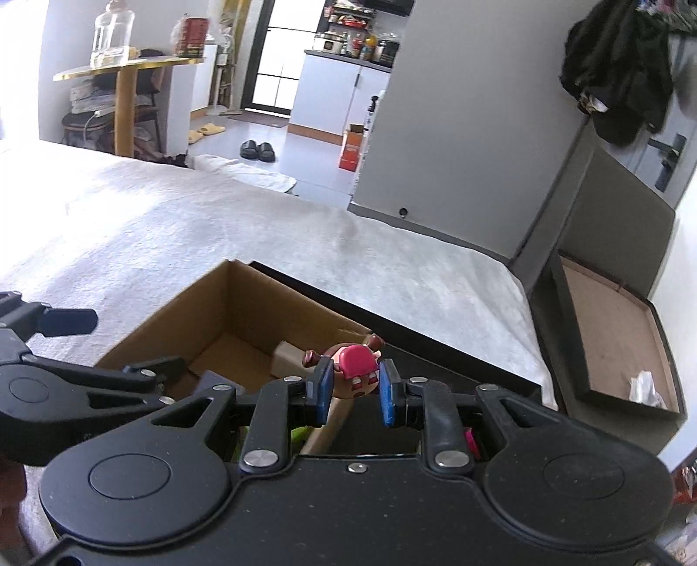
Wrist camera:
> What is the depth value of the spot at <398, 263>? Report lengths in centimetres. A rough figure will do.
52 cm.
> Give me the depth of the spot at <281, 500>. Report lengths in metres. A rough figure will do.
0.05 m.
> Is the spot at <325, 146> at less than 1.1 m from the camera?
No.
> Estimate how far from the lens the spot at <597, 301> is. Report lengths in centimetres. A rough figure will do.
55 cm.
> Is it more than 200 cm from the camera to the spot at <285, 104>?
Yes.
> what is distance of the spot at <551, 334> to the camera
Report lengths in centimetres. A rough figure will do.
52 cm.
